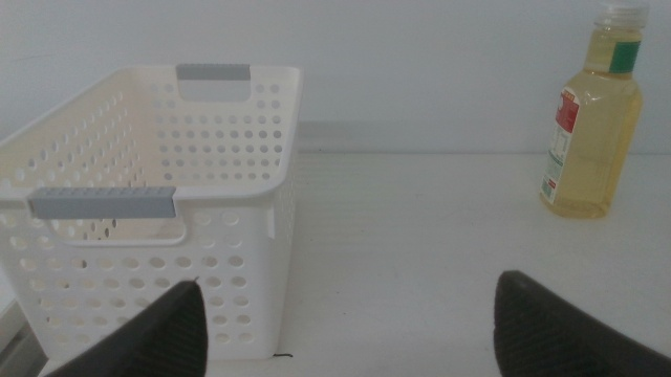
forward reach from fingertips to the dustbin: 121 millimetres
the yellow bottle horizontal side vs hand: Right
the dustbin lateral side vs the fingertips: Left
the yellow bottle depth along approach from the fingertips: 322 millimetres
